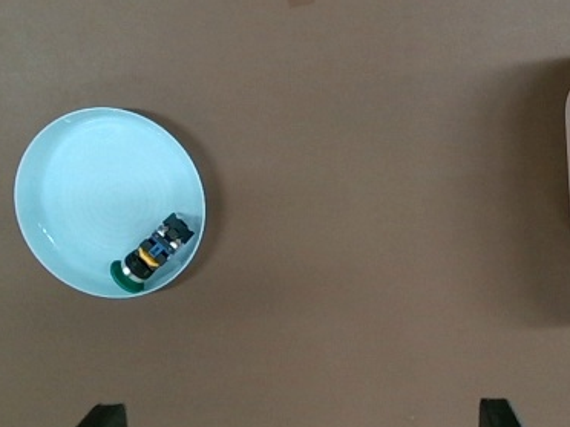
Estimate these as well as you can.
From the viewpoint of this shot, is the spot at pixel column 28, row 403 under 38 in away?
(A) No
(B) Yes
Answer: B
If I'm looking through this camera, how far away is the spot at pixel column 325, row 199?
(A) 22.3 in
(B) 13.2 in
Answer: A
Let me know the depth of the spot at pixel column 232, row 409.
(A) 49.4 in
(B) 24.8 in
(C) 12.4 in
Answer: B
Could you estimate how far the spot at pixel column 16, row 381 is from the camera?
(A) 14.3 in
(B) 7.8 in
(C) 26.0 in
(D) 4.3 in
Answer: C
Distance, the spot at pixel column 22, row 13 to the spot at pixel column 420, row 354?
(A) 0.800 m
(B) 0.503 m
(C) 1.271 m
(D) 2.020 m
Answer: B
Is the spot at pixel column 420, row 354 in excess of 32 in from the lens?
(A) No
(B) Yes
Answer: A
